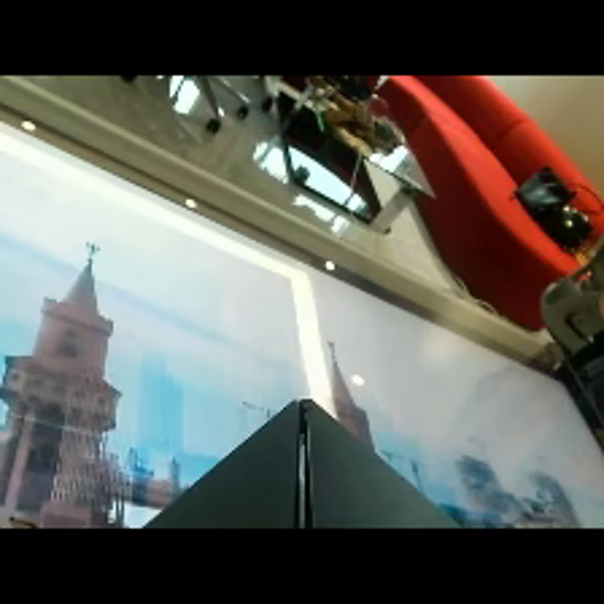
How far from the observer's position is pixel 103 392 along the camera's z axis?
55.2 centimetres

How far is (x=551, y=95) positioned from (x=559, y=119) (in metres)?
0.18

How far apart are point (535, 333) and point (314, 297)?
209.6cm

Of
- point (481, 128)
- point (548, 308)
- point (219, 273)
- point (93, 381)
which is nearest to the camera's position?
point (93, 381)

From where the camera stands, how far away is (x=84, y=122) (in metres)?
0.79

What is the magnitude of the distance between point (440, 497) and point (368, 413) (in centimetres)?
12.2

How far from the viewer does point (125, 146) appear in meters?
0.81

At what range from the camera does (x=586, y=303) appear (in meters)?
2.17

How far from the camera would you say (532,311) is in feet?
8.64

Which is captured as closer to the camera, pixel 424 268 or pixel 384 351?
pixel 384 351

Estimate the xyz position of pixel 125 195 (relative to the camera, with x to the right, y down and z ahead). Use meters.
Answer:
(-0.193, -0.141, 0.778)

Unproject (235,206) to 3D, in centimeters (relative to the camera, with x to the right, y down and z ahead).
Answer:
(-6.9, -14.7, 89.3)

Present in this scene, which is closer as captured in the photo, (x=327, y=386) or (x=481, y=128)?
(x=327, y=386)

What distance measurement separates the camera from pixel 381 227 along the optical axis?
263.8cm

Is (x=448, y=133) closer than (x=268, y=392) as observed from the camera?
No

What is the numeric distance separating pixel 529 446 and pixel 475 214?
190.9 centimetres

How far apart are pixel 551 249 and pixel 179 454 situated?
2.42 meters

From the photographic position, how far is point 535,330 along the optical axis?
2.70 m

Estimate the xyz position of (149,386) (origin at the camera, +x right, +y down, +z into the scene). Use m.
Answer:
(-0.124, 0.068, 0.587)

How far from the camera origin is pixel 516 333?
1162 millimetres

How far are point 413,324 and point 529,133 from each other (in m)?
2.59

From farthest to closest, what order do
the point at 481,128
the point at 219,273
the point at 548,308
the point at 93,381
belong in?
the point at 481,128 → the point at 548,308 → the point at 219,273 → the point at 93,381

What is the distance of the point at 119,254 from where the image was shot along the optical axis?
69.3 centimetres
